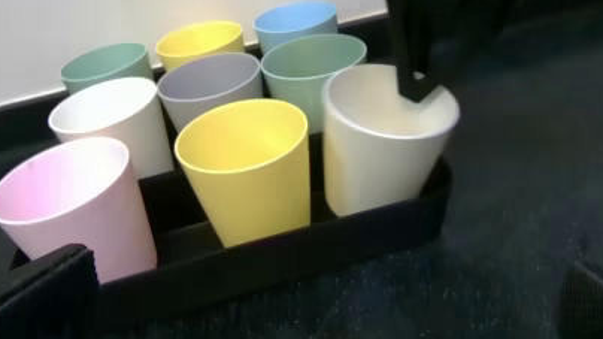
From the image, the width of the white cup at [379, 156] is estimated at 6.9 cm.
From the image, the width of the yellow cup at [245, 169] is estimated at 6.6 cm.
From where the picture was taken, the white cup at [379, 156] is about 26.1 cm away.
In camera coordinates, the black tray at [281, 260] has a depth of 28.0 cm.
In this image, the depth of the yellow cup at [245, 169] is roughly 24.4 cm.
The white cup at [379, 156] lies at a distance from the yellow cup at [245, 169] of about 7.3 cm.
